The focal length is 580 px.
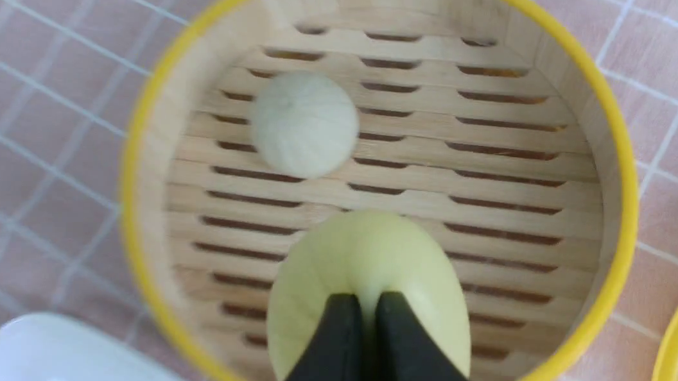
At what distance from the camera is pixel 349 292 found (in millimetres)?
115

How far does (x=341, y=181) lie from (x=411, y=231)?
6.92 inches

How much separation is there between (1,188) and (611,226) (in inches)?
13.67

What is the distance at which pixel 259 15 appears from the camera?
0.30 meters

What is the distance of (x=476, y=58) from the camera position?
0.993 feet

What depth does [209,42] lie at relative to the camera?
298mm

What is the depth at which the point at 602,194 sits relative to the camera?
0.27 meters

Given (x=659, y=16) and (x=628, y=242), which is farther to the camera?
(x=659, y=16)

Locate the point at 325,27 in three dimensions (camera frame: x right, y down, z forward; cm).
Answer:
(-0.7, -9.0, 32.1)

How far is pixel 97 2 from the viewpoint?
38.9cm

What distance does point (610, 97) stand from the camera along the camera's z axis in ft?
0.82

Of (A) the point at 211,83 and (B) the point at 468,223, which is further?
(A) the point at 211,83

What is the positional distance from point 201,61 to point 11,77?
0.547 feet

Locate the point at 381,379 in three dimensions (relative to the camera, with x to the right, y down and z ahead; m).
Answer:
(0.007, 0.032, 0.098)

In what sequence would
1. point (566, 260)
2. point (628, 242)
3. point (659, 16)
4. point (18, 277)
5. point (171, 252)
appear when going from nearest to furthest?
point (628, 242)
point (566, 260)
point (171, 252)
point (659, 16)
point (18, 277)

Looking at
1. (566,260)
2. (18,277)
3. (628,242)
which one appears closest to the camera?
(628,242)

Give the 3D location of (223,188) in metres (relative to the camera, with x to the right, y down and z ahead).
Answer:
(-0.062, -0.001, 0.310)

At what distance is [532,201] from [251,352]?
153 millimetres

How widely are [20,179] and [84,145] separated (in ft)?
0.15

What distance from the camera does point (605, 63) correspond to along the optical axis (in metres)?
0.32

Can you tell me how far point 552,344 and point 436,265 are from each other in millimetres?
159

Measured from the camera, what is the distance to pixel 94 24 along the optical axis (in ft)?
1.26

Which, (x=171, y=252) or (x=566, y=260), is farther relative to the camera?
(x=171, y=252)
